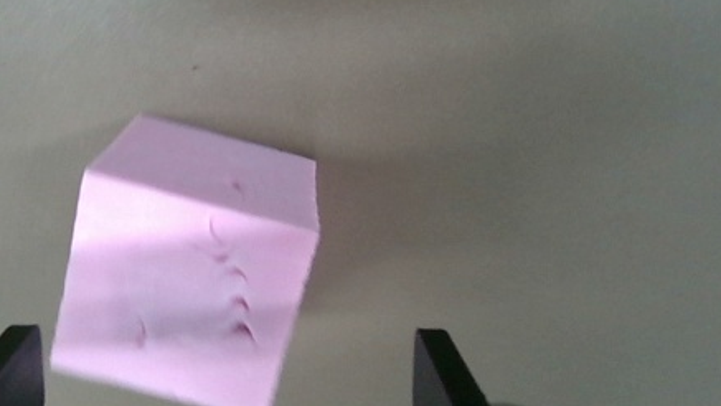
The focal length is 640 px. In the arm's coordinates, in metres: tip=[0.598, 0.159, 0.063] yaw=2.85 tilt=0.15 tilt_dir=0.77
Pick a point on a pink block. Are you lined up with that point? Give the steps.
Pink block: pixel (193, 236)
Where the gripper would land: (232, 344)
Gap right in the picture ≈ -0.009 m
Gap up in the picture ≈ 0.032 m
Picture right, in the arm's axes = (cos(yaw), sin(yaw)) = (cos(2.85), sin(2.85)) = (-0.958, 0.287)
Picture up, in the arm's axes = (-sin(yaw), cos(yaw)) = (-0.287, -0.958)
Move = gap right · picture right + gap up · picture up = -0.009 · (-0.958, 0.287) + 0.032 · (-0.287, -0.958) = (-0.001, -0.033) m
Goal = tip + move = (0.598, 0.159) + (-0.001, -0.033) = (0.597, 0.126) m
Distance to move = √((-0.001)² + (-0.033)²) = 0.033 m
Lined up (within 0.02 m)? 0.033 ≥ 0.02, so no
